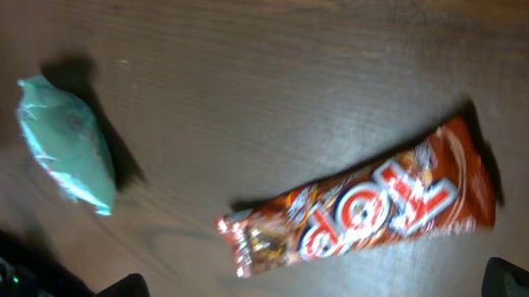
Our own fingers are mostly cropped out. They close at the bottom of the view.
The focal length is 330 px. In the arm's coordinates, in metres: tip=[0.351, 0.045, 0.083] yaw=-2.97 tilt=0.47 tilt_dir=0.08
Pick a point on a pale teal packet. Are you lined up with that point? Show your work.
Pale teal packet: pixel (66, 142)
Going straight down, the gripper lands at: (381, 192)
Gap right in the picture ≈ -0.245 m
Gap up in the picture ≈ -0.008 m (measured parallel to the ground, though from here the point appears above the landing spot)
Picture right, in the arm's axes = (cos(yaw), sin(yaw)) = (cos(-2.97), sin(-2.97)) = (-0.985, -0.171)
Picture up, in the arm's axes = (-sin(yaw), cos(yaw)) = (0.171, -0.985)
Move = gap right × picture right + gap up × picture up = -0.245 × (-0.985, -0.171) + (-0.008) × (0.171, -0.985) = (0.240, 0.050) m
Goal = tip + move = (0.351, 0.045) + (0.240, 0.050) = (0.591, 0.095) m
Length of the move = √(0.240² + 0.050²) = 0.245 m
Lined up (within 0.02 m)? 0.245 ≥ 0.02, so no
